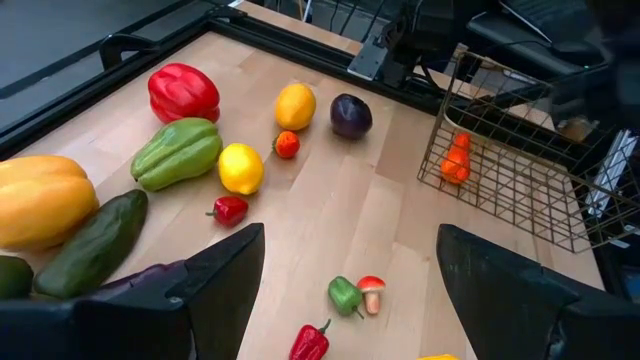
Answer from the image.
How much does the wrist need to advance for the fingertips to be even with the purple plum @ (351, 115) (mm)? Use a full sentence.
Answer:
In the pointing direction, the distance still to close between the jaws and the purple plum @ (351, 115) is 371 millimetres.
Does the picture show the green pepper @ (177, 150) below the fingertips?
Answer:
No.
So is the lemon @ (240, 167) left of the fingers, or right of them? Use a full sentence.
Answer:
Relative to the end effector, the lemon @ (240, 167) falls on the left.
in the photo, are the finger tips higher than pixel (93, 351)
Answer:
Yes.
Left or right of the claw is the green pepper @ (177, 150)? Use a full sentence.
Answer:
The green pepper @ (177, 150) lies to the gripper's left.
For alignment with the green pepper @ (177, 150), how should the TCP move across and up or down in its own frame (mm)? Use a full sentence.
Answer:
In gripper coordinates, pointing the fingers straight at the green pepper @ (177, 150) calls for a shift of 169 millimetres left and 31 millimetres down.
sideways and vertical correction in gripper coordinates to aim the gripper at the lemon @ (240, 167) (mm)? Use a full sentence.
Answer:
Aligning the claw with the lemon @ (240, 167) in the gripper frame takes 102 millimetres left and 50 millimetres down.
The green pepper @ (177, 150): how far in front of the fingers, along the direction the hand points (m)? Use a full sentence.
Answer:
Ignoring sideways offset, the green pepper @ (177, 150) is ahead of the fingertips along the tool axis by 0.24 metres.
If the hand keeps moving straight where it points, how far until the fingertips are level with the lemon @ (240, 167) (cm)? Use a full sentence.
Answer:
The lemon @ (240, 167) lies ahead of the gripper tips, along the gripper axis, by 24 centimetres.
